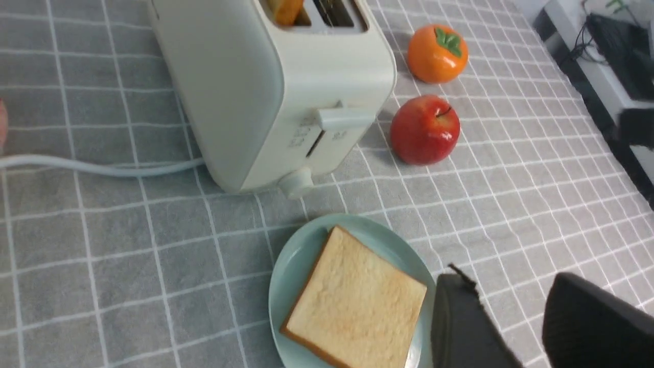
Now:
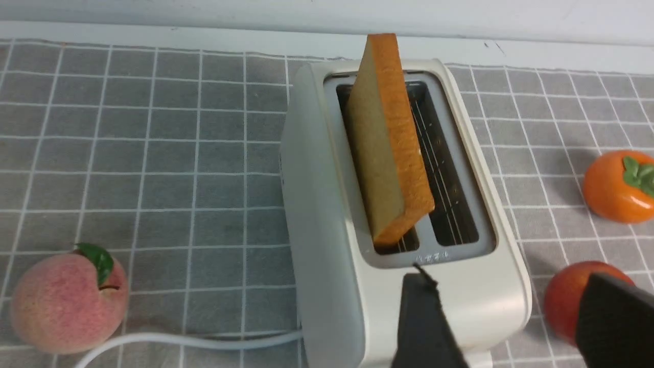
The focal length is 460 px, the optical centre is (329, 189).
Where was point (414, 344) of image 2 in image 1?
on the gripper
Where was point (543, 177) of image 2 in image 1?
hidden
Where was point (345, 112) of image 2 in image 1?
out of view
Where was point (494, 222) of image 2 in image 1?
[364, 13]
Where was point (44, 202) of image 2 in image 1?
out of view
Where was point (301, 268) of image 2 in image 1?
[195, 84]
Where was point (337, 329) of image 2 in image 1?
[250, 100]
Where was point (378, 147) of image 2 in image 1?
out of view
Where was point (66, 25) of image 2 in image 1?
out of view
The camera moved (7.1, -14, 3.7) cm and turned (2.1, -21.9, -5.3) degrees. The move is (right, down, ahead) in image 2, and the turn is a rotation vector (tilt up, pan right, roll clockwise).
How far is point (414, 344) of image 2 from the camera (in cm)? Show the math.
Same point in image 1: it moves with the camera, so can't triangulate
Depth by eye ≈ 8.2 cm
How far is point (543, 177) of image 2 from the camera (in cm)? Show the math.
Same point in image 1: hidden, so can't triangulate
Depth by eye ≈ 54.5 cm
